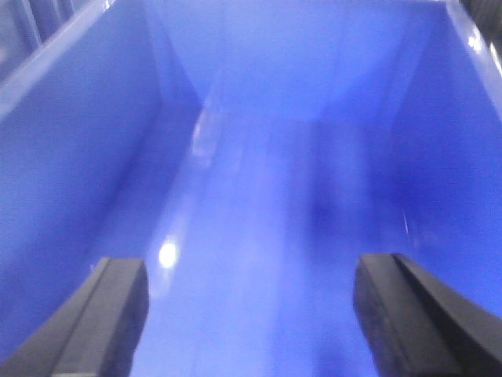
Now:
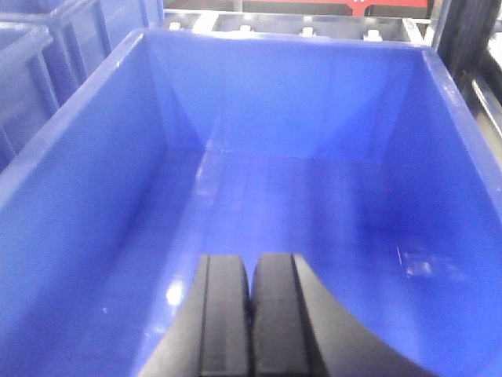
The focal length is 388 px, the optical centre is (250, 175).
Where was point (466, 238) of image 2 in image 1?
[487, 209]
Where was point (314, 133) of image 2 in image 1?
[321, 93]
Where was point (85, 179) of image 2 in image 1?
[69, 131]
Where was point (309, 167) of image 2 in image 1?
[313, 130]
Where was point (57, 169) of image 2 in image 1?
[35, 117]
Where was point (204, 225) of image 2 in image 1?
[199, 187]
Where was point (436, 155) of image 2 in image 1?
[456, 118]
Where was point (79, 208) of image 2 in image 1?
[62, 163]
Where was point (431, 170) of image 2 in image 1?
[450, 135]
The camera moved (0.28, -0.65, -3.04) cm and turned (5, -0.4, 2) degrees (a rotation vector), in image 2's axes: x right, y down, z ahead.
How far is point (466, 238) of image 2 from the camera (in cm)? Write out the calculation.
Same point in image 1: (487, 209)
Lens distortion: small
Without the rotation = (487, 209) rotated by (-5, 0.4, -2) degrees = (495, 235)
Disparity in x = 495 - 466 = 29 px
Pixels from centre = 495 - 250 = 245 px
Depth = (focal length * move right - pixels from centre * move ahead) / disparity = (388 * 0.28 - 245 * (-3.04)) / 29 = (108.64 - (-744.8)) / 29 = 853.44 / 29 = 29.4 cm
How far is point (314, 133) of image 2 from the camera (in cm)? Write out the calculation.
Same point in image 1: (321, 93)
Lens distortion: small
Without the rotation = (321, 93) rotated by (-5, 0.4, -2) degrees = (320, 125)
Disparity in y = 125 - 133 = -8 px, too small to triangulate
Depth: about 51.9 cm
